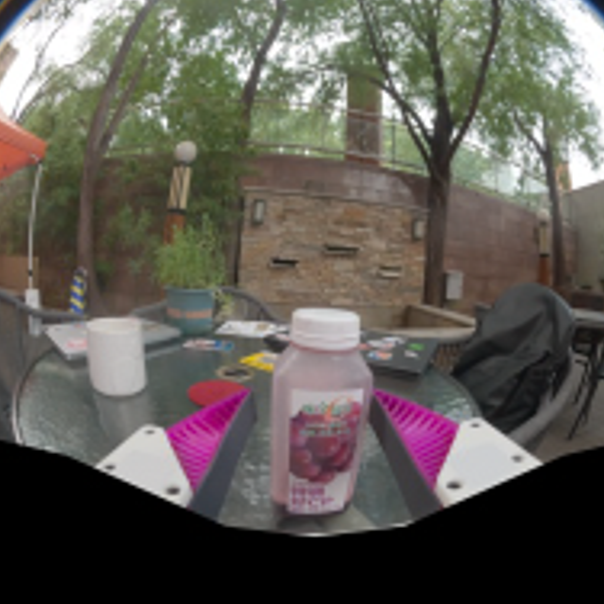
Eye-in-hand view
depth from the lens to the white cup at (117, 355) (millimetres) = 300
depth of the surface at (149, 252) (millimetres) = 2470
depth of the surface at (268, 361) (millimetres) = 537
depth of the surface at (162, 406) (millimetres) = 310
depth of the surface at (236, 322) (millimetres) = 858
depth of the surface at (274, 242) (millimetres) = 3113
